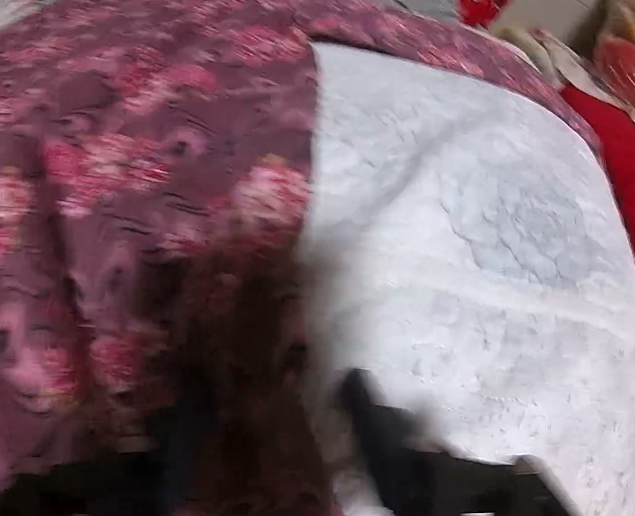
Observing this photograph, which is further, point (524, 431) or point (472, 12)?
point (472, 12)

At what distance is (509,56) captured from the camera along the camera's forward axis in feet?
0.998

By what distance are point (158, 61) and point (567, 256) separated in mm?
265

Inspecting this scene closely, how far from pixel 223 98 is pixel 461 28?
0.316m

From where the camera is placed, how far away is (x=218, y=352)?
11.2cm

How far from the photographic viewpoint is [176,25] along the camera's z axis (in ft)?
0.714

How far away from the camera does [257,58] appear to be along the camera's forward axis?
0.201 metres

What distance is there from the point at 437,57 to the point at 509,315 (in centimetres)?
22.9

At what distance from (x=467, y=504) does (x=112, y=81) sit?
0.249 meters

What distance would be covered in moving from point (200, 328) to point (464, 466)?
94 mm

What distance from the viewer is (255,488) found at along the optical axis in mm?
92

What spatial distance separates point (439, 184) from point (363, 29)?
0.636 ft

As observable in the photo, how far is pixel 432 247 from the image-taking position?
139 millimetres

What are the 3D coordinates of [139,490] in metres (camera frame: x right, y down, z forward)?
(-0.037, 0.049, 0.055)

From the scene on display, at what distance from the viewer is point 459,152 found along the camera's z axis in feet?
0.564

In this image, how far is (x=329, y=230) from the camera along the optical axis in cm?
13.7

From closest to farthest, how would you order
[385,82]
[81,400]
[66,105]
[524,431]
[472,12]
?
[81,400] → [524,431] → [66,105] → [385,82] → [472,12]

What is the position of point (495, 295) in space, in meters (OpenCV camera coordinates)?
(0.076, 0.014, 0.135)

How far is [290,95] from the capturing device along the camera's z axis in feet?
0.600

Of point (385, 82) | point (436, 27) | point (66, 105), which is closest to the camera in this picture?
point (66, 105)

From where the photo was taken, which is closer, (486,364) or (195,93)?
(486,364)

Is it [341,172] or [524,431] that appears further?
[341,172]

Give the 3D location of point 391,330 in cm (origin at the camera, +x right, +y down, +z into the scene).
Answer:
(2.7, 2.5, 12.3)
